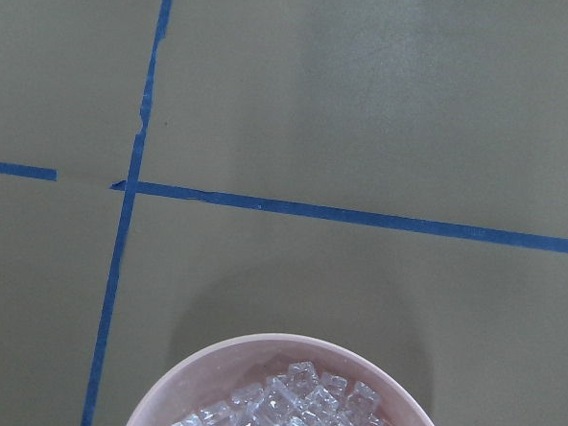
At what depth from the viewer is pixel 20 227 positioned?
1.287 feet

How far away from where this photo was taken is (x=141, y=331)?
36.4 cm

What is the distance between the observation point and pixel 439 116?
1.142ft

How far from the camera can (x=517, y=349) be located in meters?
0.321

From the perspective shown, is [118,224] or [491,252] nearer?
[491,252]

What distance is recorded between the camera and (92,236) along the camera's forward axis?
38.1 cm

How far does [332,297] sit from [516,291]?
0.135 m

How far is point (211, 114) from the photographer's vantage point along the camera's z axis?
37.7 centimetres

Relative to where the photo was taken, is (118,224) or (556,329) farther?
(118,224)

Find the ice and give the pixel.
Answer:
[292, 421]

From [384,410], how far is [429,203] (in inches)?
6.04

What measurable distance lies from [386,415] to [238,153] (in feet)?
0.743

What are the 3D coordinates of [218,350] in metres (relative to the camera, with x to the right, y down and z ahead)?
(-0.038, 0.080, 0.258)

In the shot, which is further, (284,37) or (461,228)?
(284,37)

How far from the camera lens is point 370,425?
0.298m

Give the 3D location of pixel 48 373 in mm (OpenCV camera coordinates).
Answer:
(-200, 136, 373)

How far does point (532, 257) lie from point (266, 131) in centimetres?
22.5

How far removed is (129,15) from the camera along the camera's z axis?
0.400m
